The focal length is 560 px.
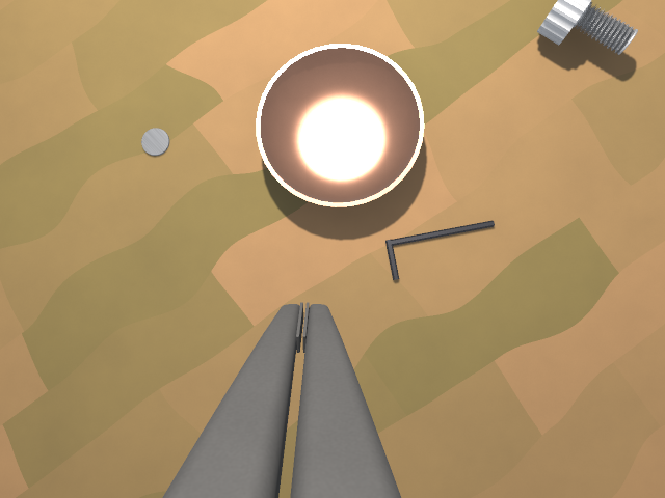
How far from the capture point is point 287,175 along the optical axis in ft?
1.299

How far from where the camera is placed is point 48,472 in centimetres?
40.0

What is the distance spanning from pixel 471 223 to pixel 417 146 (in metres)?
0.071

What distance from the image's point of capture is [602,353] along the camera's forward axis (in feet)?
1.282

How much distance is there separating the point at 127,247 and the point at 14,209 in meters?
0.094

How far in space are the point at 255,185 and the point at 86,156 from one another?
0.132 m

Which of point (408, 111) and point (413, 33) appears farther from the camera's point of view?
point (413, 33)

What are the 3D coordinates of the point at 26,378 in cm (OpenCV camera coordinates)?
(-22.5, 9.5, 40.8)

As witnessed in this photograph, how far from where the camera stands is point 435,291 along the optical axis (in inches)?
15.77

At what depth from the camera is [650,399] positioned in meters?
0.386

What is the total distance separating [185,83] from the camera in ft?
1.397

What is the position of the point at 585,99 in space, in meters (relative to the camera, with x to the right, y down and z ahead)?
(0.187, -0.111, 0.410)

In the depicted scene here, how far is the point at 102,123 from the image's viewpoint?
0.426m

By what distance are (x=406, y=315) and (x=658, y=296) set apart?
0.178 m

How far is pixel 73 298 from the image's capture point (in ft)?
1.354
